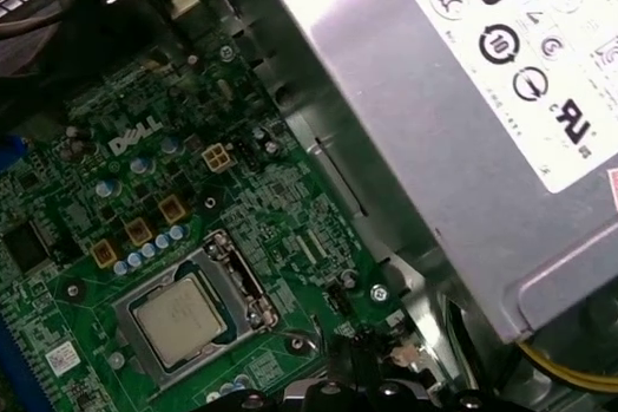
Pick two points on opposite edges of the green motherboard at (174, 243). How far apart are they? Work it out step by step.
Real size ≈ 15.8 cm
Opposite edges: (19, 344), (307, 157)
Size in pixels = √((307 − 19)² + (344 − 157)²) = 343 px
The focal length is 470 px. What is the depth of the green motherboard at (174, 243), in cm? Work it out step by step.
Distance = focal length × real size / size in pixels = 470 × 15.8 / 343 = 21.7 cm
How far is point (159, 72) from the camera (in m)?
0.223
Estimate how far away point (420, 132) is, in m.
0.076
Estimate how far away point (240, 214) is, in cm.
21.6
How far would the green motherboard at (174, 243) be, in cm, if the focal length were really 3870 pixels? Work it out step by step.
Distance = focal length × real size / size in pixels = 3870 × 15.8 / 343 = 178.3 cm
